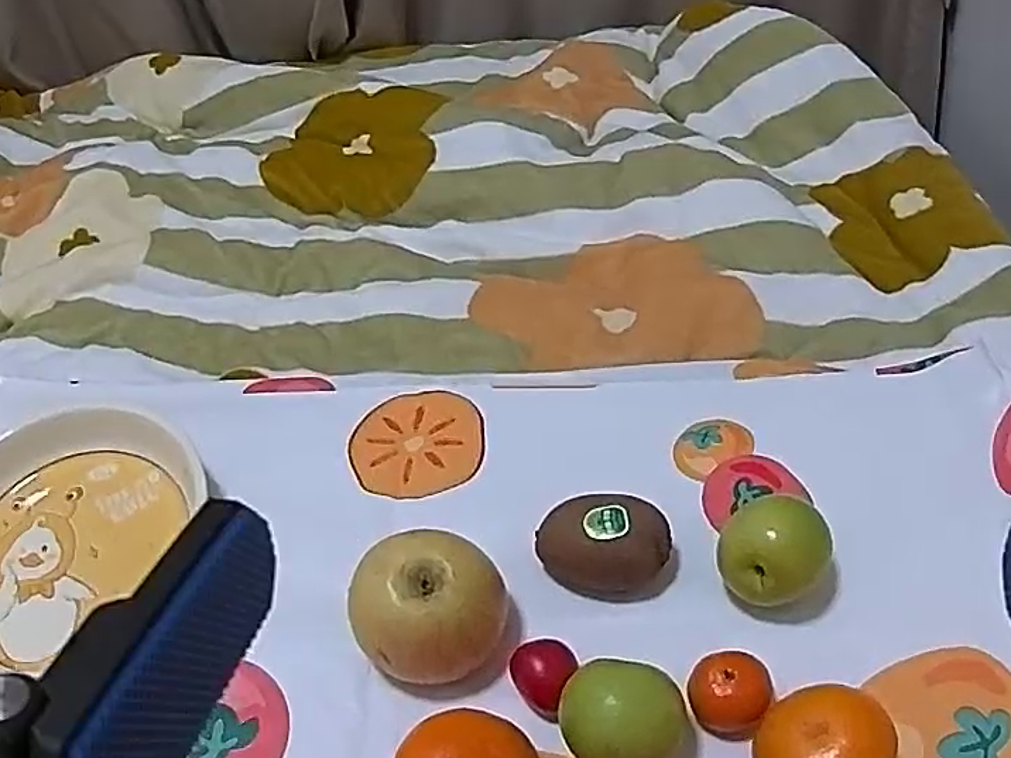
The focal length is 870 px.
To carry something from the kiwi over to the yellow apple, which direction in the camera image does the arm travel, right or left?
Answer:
left
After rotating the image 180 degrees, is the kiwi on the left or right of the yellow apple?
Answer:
left
